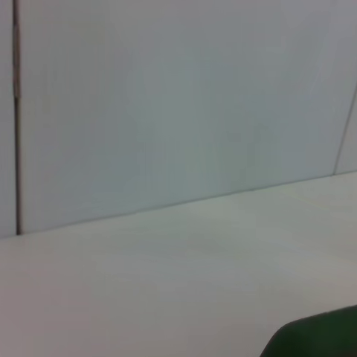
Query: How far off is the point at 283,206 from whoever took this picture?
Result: 458mm.
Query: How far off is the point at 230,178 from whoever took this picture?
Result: 463mm.
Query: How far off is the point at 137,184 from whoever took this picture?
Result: 399mm.
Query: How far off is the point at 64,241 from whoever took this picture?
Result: 351mm.
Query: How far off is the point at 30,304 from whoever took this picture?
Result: 280mm.
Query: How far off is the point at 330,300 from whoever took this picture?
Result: 322mm.
